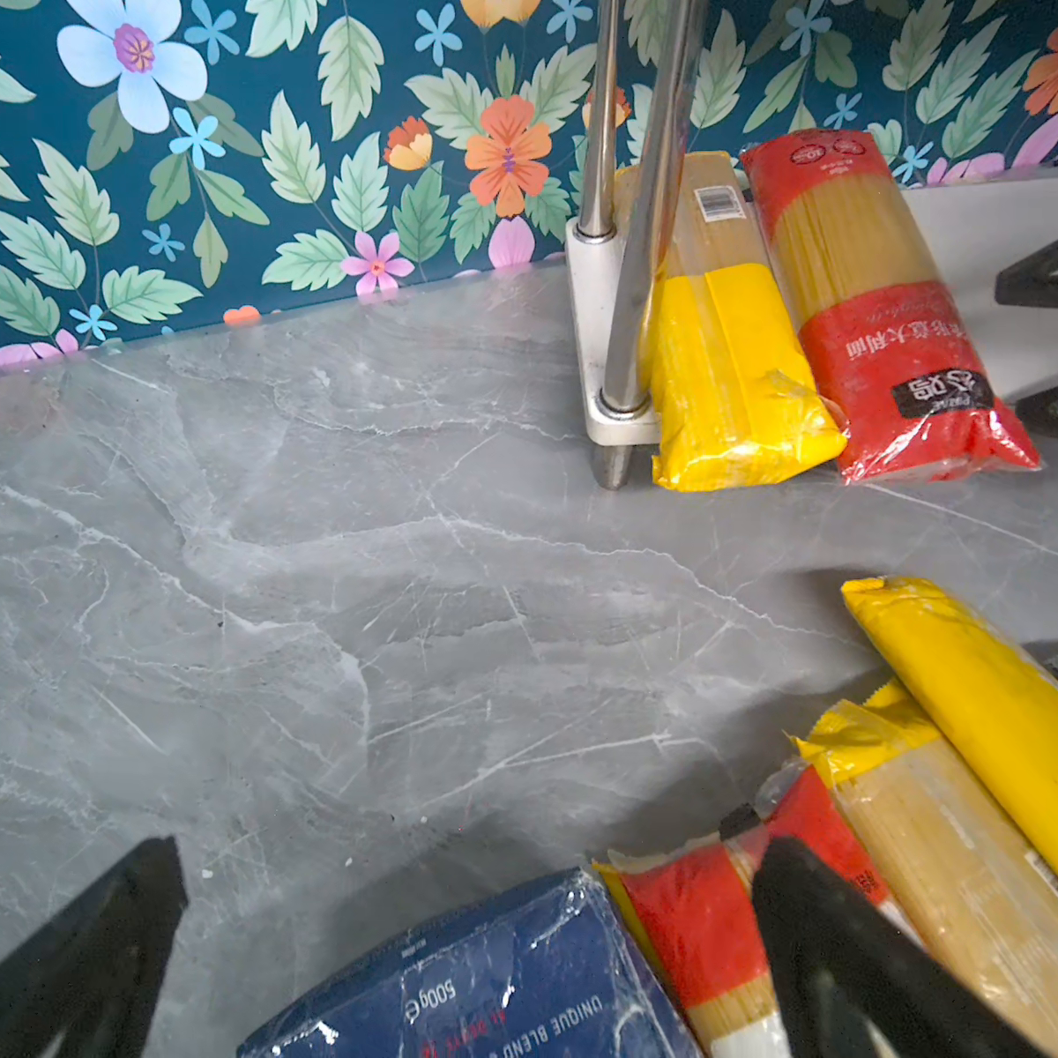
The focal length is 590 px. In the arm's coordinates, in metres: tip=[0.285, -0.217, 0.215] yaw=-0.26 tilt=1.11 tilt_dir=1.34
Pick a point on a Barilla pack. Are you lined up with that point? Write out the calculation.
Barilla pack: at (484, 990)
Where the gripper would land if lowered vertically: (503, 937)
Gap right in the picture: about -0.007 m
Gap up in the picture: about -0.014 m
Picture right, in the arm's axes = (cos(yaw), sin(yaw)) = (cos(-0.26), sin(-0.26)) = (0.966, -0.257)
Picture up, in the arm's axes = (-sin(yaw), cos(yaw)) = (0.257, 0.966)
Move = gap right * picture right + gap up * picture up = -0.007 * (0.966, -0.257) + (-0.014) * (0.257, 0.966) = (-0.010, -0.012) m
New position = tip + move = (0.285, -0.217) + (-0.010, -0.012) = (0.275, -0.229) m
Length of the move = sqrt((-0.010)^2 + (-0.012)^2) = 0.016 m
Lined up (within 0.02 m)? 0.016 < 0.02, so yes
